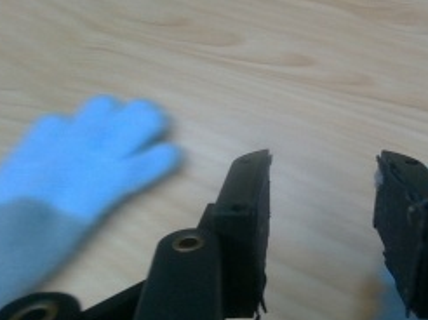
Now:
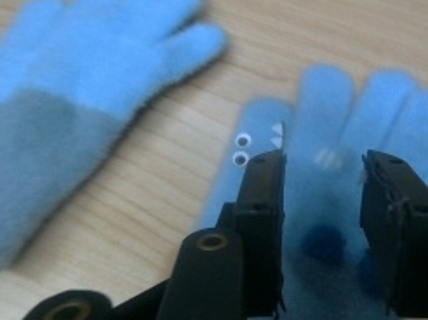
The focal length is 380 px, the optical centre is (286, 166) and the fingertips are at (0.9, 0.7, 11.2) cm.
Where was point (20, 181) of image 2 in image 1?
[1, 271]
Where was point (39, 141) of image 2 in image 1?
[19, 239]
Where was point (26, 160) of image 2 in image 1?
[9, 254]
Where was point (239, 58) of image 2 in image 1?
[191, 172]
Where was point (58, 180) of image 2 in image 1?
[31, 270]
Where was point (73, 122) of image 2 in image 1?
[48, 225]
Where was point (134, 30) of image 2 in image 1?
[109, 147]
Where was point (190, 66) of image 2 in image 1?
[148, 179]
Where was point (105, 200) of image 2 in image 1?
[67, 288]
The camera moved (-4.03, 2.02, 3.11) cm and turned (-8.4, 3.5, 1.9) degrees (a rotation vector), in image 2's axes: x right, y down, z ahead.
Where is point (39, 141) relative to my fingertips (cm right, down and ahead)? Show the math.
Same point in image 1: (19, 239)
Lens distortion: small
Corrected for the turn = (19, 239) rotated by (8.4, -3.5, -1.9) degrees = (-10, 194)
Disparity in y = 194 - 141 = 53 px
Pixels from centre = 194 - 166 = 28 px
Depth = (focal length * move down - pixels from centre * move ahead) / disparity = (380 * 2.02 - 28 * 3.11) / 53 = (767.6 - 87.08) / 53 = 680.52 / 53 = 12.8 cm
Right of the camera = (x - centre x) * depth / focal length = (39 - 286) * 12.8 / 380 = -8.3 cm
Down from the camera = (y - centre y) * depth / focal length = (141 - 166) * 12.8 / 380 = -0.8 cm
From the fingertips = (right, down, depth) - fingertips = (-8.3, -0.8, 12.8) - (0.9, 0.7, 11.2) = (-9.2, -1.5, 1.6) cm
Would the fingertips close on that exact spot? no
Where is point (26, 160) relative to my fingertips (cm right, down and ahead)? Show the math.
Same point in image 1: (9, 254)
Lens distortion: small
Corrected for the turn = (9, 254) rotated by (8.4, -3.5, -1.9) degrees = (-18, 209)
Disparity in y = 209 - 160 = 49 px
Pixels from centre = 209 - 166 = 43 px
Depth = (focal length * move down - pixels from centre * move ahead) / disparity = (380 * 2.02 - 43 * 3.11) / 49 = (767.6 - 133.73) / 49 = 633.87 / 49 = 12.9 cm
Right of the camera = (x - centre x) * depth / focal length = (26 - 286) * 12.9 / 380 = -8.8 cm
Down from the camera = (y - centre y) * depth / focal length = (160 - 166) * 12.9 / 380 = -0.2 cm
From the fingertips = (right, down, depth) - fingertips = (-8.8, -0.2, 12.9) - (0.9, 0.7, 11.2) = (-9.7, -0.9, 1.7) cm
Would the fingertips close on that exact spot? no
